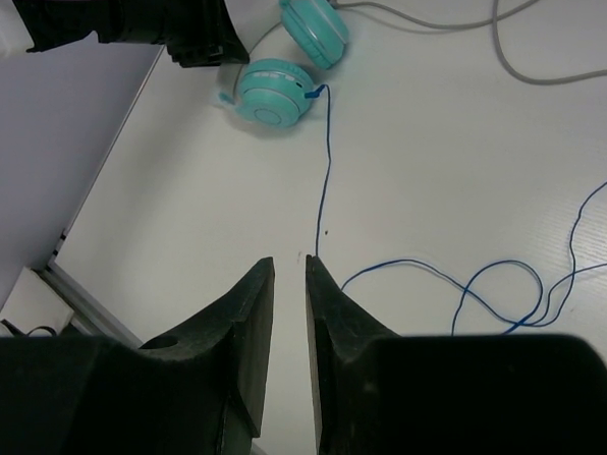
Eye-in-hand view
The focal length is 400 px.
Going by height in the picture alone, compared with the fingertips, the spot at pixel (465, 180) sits higher.
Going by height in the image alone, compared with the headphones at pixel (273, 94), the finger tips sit lower.
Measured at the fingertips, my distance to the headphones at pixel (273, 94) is 33 cm.
